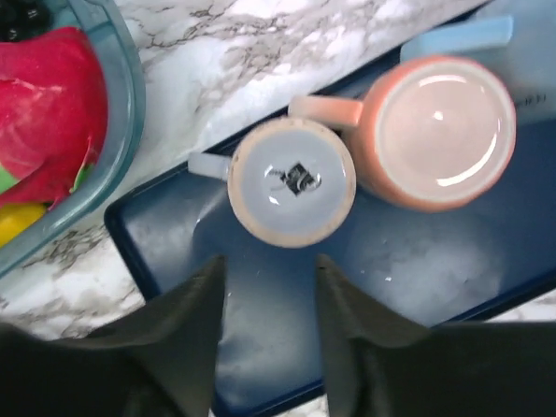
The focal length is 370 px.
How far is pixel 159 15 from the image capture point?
27.3cm

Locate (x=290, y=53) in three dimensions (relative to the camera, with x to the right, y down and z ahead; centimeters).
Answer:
(0.9, -11.4, 27.1)

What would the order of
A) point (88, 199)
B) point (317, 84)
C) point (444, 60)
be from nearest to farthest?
point (444, 60) < point (88, 199) < point (317, 84)

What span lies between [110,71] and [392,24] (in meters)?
0.193

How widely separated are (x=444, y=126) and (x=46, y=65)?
8.52 inches

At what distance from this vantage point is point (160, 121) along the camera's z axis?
28.4cm

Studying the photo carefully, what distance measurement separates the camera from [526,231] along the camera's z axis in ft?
0.912

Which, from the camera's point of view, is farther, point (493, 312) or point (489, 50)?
point (493, 312)

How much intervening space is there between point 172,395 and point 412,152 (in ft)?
0.529

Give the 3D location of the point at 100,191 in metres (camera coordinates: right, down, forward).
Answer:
(-0.100, -0.010, 0.209)

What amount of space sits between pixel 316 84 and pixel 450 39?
99mm

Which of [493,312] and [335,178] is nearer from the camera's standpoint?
[335,178]

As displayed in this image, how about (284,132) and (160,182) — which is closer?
(284,132)

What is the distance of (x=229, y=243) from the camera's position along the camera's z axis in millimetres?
292

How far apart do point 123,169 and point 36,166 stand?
4.7cm

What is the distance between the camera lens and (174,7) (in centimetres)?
27.2

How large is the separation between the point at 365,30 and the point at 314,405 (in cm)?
30.4

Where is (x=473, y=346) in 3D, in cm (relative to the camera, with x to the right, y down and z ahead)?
(1.7, 1.2, 3.2)

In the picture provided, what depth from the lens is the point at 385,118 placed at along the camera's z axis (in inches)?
7.35

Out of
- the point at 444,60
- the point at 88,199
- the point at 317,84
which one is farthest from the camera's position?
the point at 317,84

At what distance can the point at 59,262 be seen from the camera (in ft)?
1.004

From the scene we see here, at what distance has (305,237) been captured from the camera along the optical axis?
0.192 meters

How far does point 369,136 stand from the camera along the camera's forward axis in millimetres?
190
